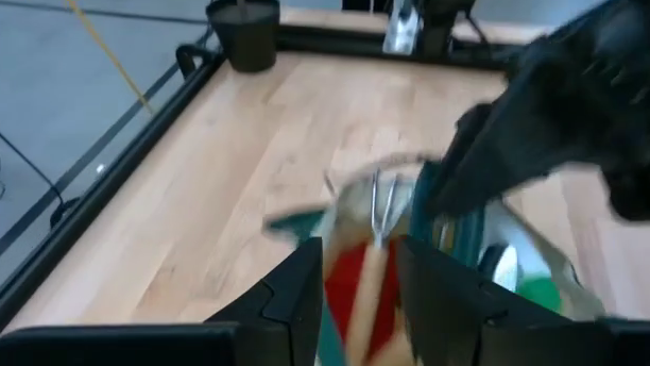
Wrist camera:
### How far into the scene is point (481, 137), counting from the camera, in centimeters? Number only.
15.8

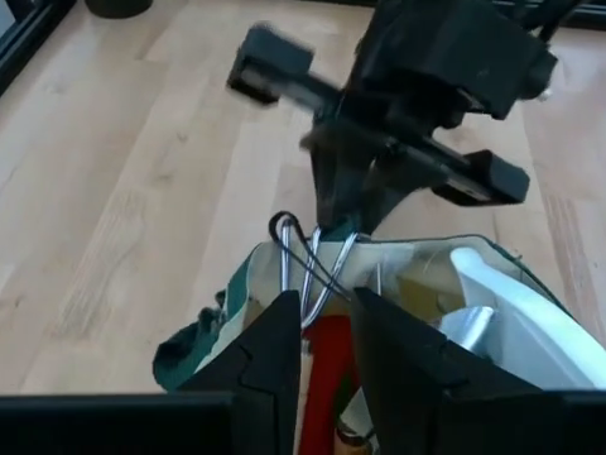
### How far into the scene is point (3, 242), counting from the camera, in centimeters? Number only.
31.4

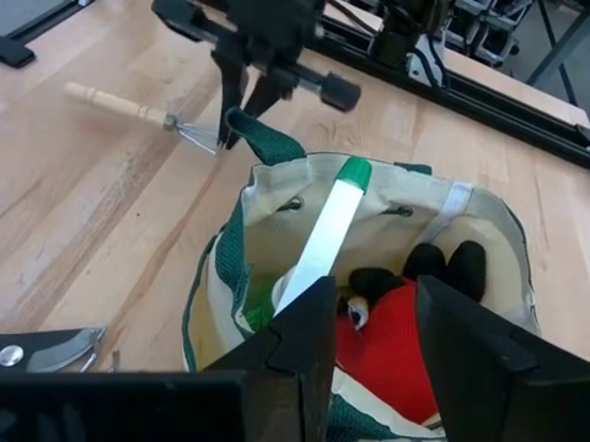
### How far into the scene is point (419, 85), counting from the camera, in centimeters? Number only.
54.6

